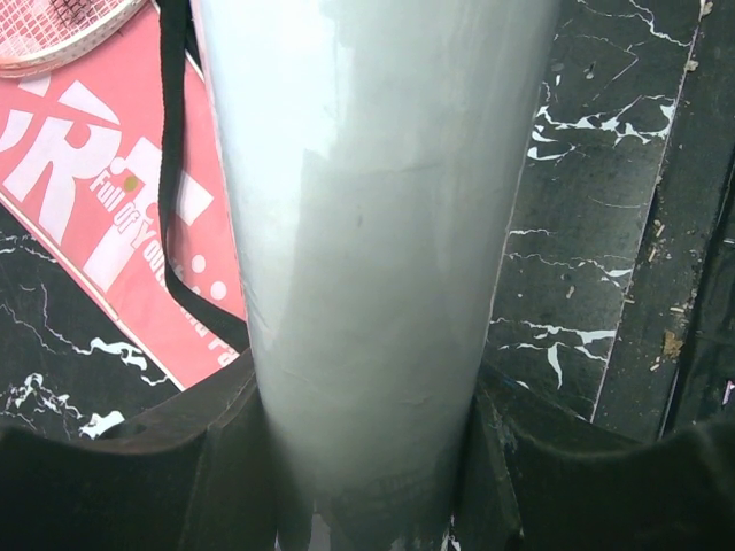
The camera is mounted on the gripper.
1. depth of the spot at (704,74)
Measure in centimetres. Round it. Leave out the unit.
27
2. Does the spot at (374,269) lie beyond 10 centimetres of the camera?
No
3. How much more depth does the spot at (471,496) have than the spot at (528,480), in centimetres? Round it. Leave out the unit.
4
